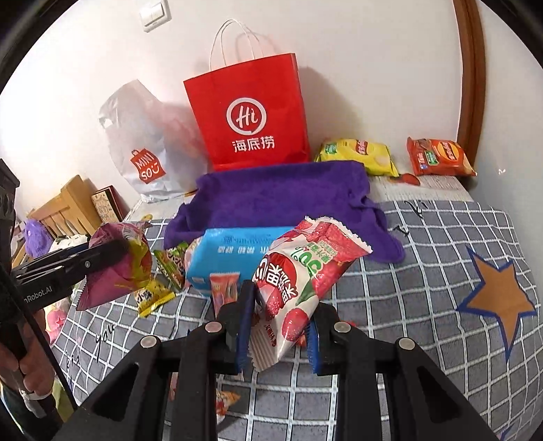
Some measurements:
[request] What's the distance to the surface at (352, 349) from the camera position in inches?
[reply] about 2.3 inches
[request] Tell me the distance between the camera and the strawberry packet at (301, 277). Use inches.
[reply] about 3.4 inches
[request] In terms of distance from the camera, does the bed at (430, 274) exceed the surface at (267, 165)?
[reply] nope
[request] distance camera the surface at (393, 183)
Use inches.
[reply] about 15.9 inches
[request] I need the actual distance from the surface at (352, 349) to the strawberry packet at (301, 277), not the on-screen one. Use inches.
[reply] about 1.5 inches
[request] What's the distance from my viewpoint to the surface at (375, 205) in inches?
[reply] about 11.8 inches
